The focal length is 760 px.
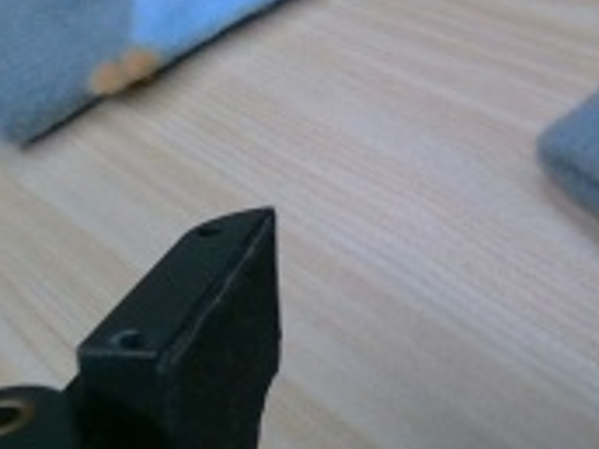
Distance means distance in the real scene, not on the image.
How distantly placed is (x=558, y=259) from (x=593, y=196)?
0.016m

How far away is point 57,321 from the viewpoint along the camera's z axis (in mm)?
191

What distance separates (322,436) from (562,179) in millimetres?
77

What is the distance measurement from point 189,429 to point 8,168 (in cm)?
17.1

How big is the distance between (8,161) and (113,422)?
0.565ft

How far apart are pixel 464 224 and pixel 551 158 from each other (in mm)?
25

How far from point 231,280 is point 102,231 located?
127 mm

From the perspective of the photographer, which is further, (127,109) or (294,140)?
(127,109)

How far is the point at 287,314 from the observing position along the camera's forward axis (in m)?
0.175

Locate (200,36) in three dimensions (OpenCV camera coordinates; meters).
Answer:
(-0.027, -0.054, 0.222)

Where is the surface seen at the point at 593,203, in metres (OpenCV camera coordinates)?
(0.066, -0.005, 0.161)

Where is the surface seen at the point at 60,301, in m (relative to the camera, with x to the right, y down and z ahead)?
(-0.055, 0.018, 0.194)

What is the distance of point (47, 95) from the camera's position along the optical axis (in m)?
0.218

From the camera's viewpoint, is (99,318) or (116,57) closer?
(99,318)

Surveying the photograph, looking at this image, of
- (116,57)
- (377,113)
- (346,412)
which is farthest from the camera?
(116,57)

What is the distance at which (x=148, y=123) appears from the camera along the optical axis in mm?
219

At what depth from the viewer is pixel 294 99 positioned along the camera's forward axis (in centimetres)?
20.9

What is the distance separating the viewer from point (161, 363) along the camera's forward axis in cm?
6.8

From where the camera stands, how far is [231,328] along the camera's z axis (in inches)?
3.23

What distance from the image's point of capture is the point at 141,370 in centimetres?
6.8

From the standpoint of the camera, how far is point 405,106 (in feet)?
0.645

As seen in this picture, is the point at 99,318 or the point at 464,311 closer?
the point at 464,311

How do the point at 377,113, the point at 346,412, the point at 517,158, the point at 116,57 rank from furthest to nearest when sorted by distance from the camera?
the point at 116,57 → the point at 377,113 → the point at 517,158 → the point at 346,412
